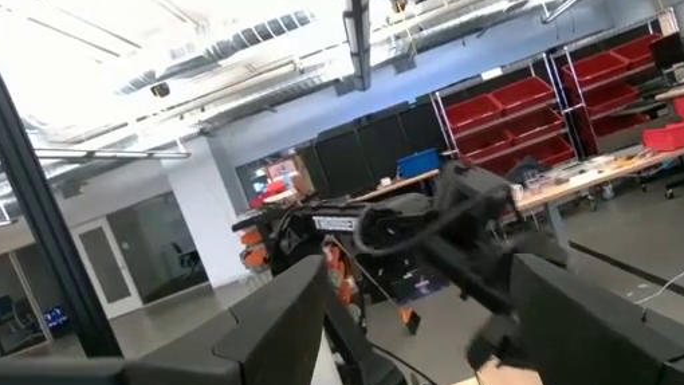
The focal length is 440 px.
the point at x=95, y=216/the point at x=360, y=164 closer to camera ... The point at x=360, y=164.
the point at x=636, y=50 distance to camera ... 4.21 m.
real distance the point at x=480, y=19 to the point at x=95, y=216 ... 4.93 m.
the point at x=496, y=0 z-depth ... 4.52 m.
